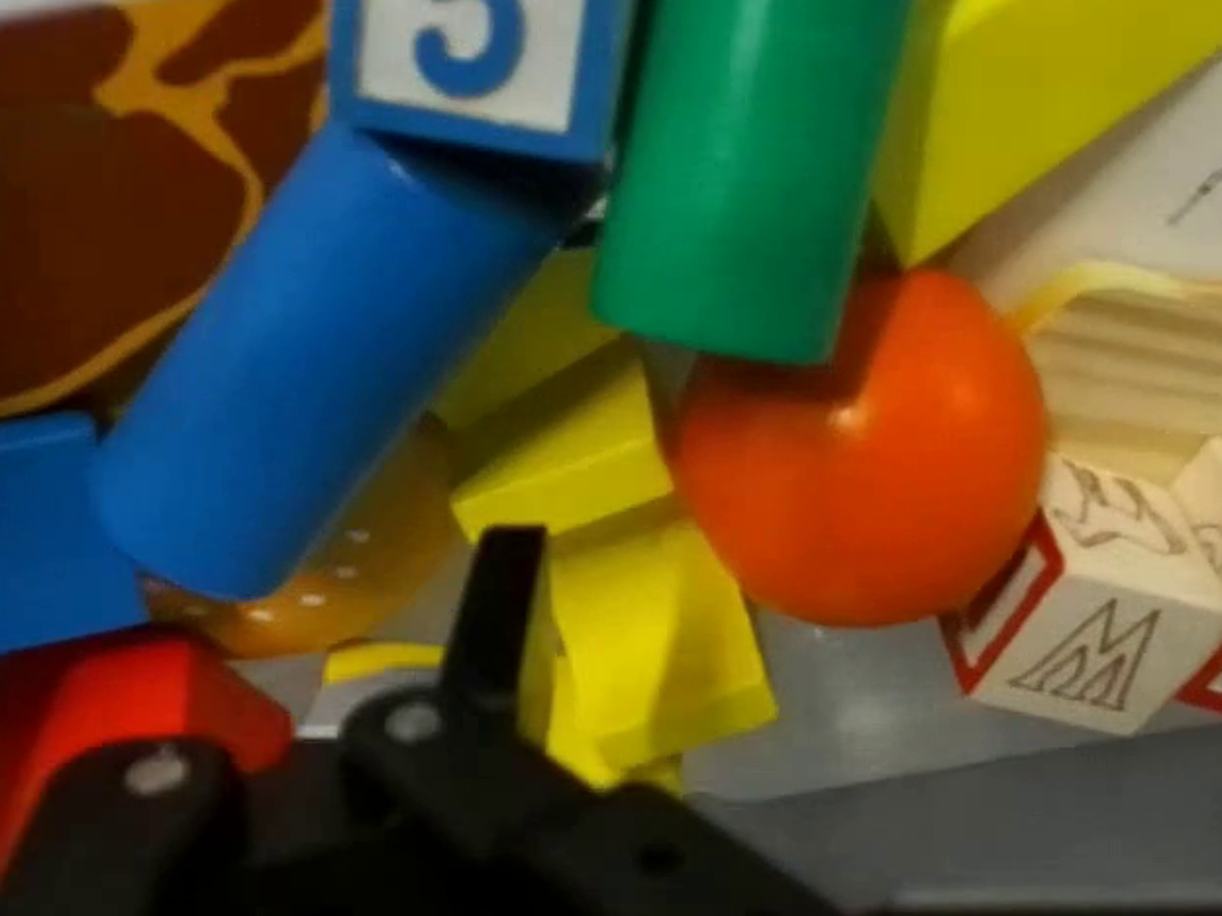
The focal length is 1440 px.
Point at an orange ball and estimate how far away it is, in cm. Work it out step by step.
Pixel: (854, 461)
Opposite edges: (711, 540), (1038, 383)
Span in pixels = √((1038 - 711)² + (540 - 383)²) = 363 px
Real span ≈ 4.8 cm
Depth = focal length · real span / span in pixels = 1440 · 4.8 / 363 = 19.0 cm
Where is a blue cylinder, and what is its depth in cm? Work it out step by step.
Pixel: (383, 261)
Opposite edges: (226, 265), (415, 417)
Span in pixels = √((415 - 226)² + (417 - 265)²) = 243 px
Real span ≈ 2.7 cm
Depth = focal length · real span / span in pixels = 1440 · 2.7 / 243 = 16.0 cm
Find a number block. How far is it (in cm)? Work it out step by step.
Pixel: (479, 36)
Opposite edges: (334, 12), (627, 42)
Span in pixels = √((627 - 334)² + (42 - 12)²) = 295 px
Real span ≈ 3.0 cm
Depth = focal length · real span / span in pixels = 1440 · 3.0 / 295 = 14.6 cm
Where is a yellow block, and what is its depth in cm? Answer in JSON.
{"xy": [1089, 0], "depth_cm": 17.6}
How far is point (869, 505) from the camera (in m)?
0.18
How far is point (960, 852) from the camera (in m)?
0.29
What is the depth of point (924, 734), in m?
0.29
